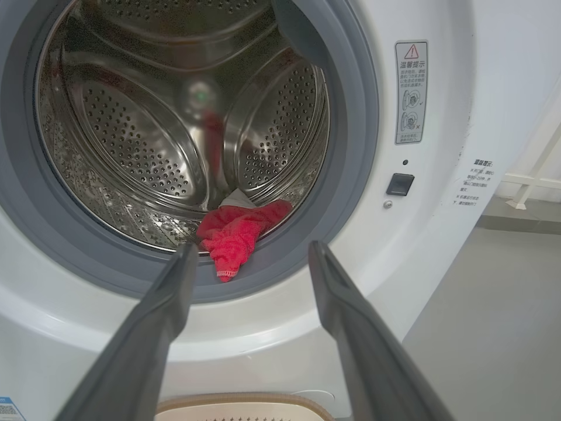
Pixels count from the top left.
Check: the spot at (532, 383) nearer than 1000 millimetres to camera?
Yes
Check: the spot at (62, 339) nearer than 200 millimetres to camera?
No
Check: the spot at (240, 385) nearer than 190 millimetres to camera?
No
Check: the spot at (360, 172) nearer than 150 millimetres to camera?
No
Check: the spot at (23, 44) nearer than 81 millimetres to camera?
No
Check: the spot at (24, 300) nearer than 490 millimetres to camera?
Yes
